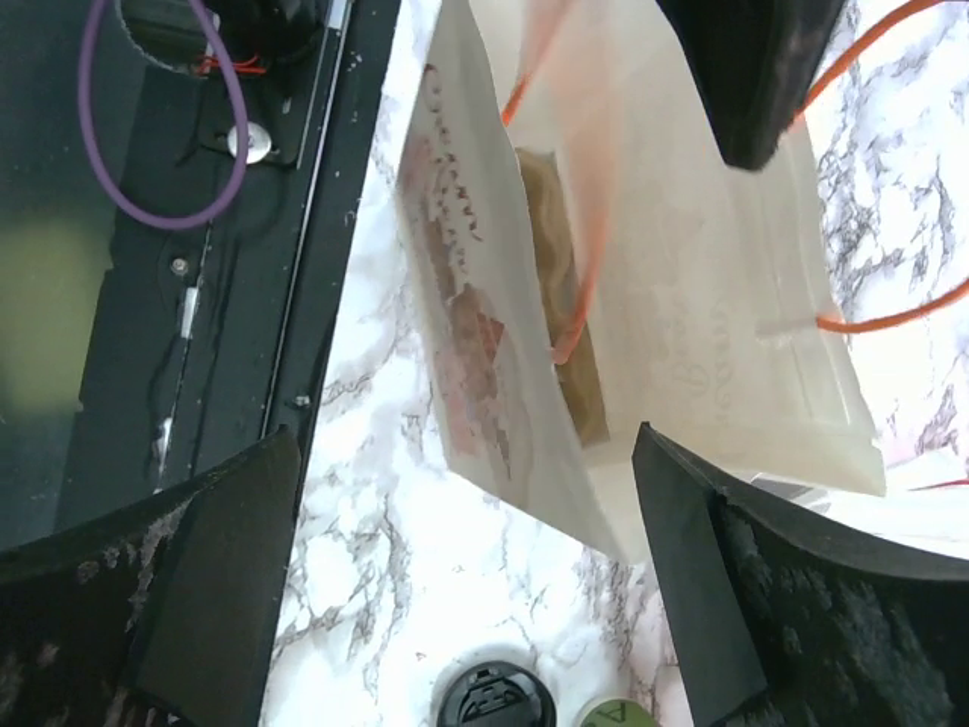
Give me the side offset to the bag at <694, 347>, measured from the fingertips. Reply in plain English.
It's 114 millimeters right.

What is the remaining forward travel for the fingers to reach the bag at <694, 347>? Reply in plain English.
124 millimeters from the fingertips.

